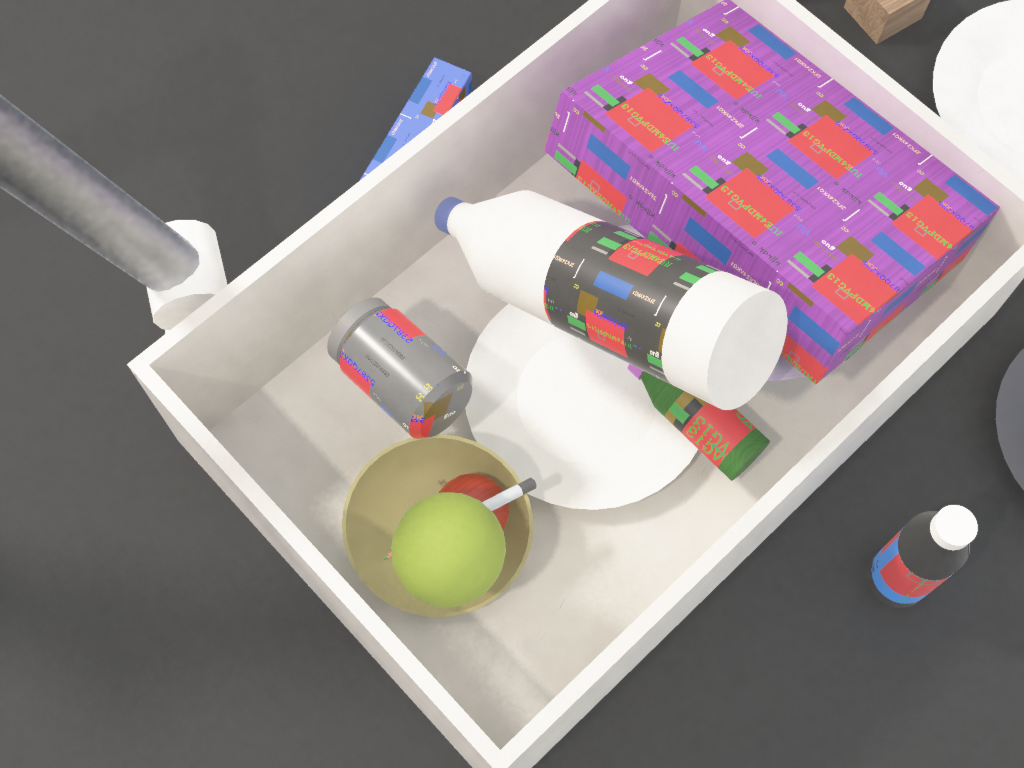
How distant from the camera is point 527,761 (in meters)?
0.976

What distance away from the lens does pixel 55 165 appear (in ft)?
2.822

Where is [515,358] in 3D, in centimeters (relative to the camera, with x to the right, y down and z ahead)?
(0.3, -2.2, 116.9)

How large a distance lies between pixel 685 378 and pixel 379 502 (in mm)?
298

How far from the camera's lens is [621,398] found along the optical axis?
1.160 metres

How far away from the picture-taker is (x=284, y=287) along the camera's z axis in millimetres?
1063

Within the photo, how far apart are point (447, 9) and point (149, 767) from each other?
747mm

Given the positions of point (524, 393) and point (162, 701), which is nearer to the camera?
point (162, 701)

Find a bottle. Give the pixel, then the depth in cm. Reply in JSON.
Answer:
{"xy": [707, 425], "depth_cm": 108.8}

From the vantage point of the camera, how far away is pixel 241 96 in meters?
1.280

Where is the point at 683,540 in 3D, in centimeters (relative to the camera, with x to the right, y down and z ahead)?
(14.2, 12.9, 111.8)

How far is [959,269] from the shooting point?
3.852ft

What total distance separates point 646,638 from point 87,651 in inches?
17.88

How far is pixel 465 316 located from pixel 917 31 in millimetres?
531

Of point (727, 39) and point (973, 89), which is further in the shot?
point (973, 89)

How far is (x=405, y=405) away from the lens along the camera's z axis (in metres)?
1.008

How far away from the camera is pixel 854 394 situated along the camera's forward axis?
3.828 ft
